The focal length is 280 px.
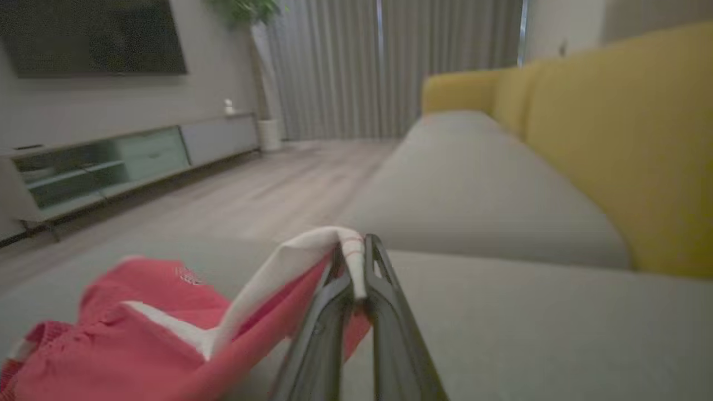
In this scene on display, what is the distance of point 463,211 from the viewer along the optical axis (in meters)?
0.557

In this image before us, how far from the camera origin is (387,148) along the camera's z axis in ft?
9.647

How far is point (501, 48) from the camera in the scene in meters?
2.916

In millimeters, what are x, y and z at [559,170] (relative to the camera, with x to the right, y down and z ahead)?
(641, -165, 855)

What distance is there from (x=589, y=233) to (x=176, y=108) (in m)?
2.959

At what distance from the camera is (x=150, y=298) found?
0.274m

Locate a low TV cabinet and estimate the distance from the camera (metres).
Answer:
(123, 162), 1.754 metres

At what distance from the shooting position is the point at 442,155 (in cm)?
95.9

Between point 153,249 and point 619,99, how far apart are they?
0.988m

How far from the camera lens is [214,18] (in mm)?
2668

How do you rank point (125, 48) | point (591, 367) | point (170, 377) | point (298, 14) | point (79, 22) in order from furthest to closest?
point (298, 14) → point (125, 48) → point (79, 22) → point (591, 367) → point (170, 377)

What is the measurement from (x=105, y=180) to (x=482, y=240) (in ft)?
7.224

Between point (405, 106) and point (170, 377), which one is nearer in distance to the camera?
point (170, 377)

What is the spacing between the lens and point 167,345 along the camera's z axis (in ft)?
0.649

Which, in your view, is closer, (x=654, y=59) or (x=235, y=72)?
(x=654, y=59)

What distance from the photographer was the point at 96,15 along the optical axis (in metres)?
1.665

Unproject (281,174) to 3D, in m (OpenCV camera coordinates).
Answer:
(-0.641, -0.411, 2.334)

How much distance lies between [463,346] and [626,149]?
0.586 meters
